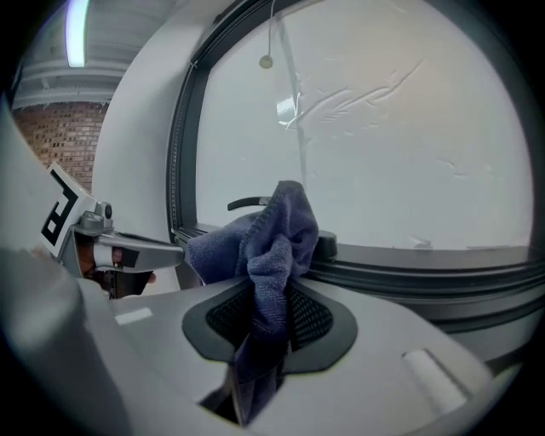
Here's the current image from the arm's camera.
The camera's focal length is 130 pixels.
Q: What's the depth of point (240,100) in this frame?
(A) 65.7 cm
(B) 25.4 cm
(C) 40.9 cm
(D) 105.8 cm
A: B
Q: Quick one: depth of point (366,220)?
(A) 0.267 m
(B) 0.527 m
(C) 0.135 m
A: C
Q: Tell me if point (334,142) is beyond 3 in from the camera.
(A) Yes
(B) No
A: A
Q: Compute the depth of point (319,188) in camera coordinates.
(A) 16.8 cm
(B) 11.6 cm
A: A
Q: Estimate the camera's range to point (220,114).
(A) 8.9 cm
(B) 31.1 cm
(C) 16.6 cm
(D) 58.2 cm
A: B
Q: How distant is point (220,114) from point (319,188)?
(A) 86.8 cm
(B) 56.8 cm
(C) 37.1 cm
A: C
